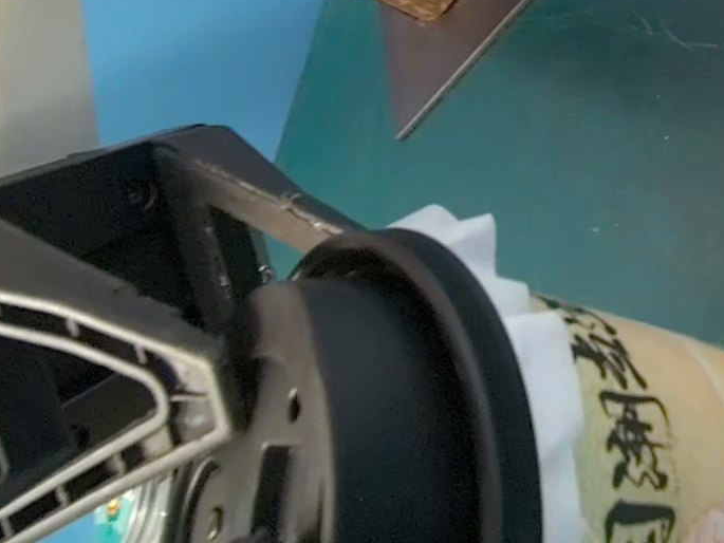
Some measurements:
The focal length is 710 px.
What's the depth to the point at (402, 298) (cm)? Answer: 11.4 cm.
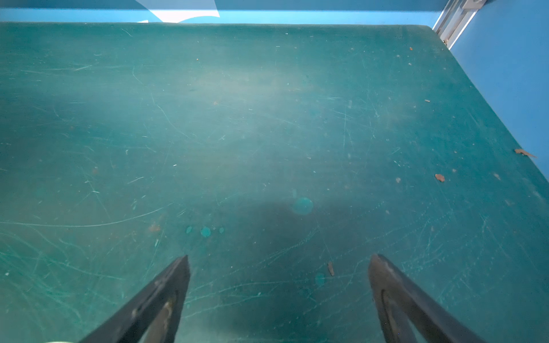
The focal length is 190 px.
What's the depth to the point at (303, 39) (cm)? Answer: 32.7 cm.
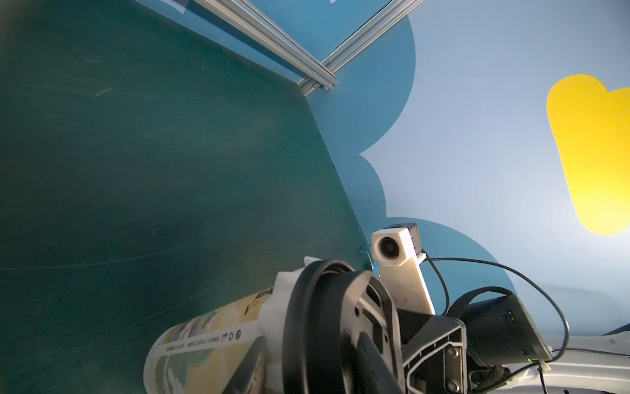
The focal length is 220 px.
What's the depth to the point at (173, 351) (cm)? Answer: 14.3 cm.
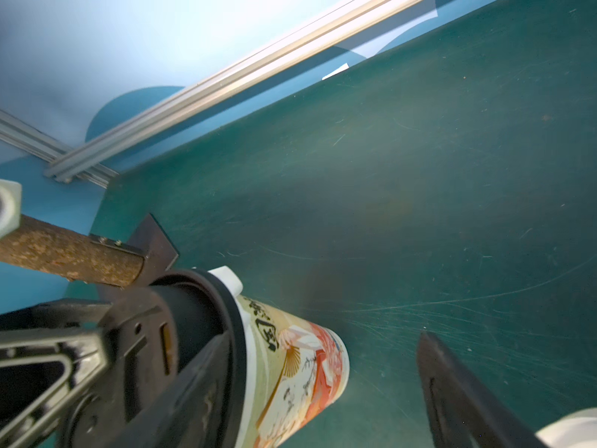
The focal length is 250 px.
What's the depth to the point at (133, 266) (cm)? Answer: 42.6 cm.
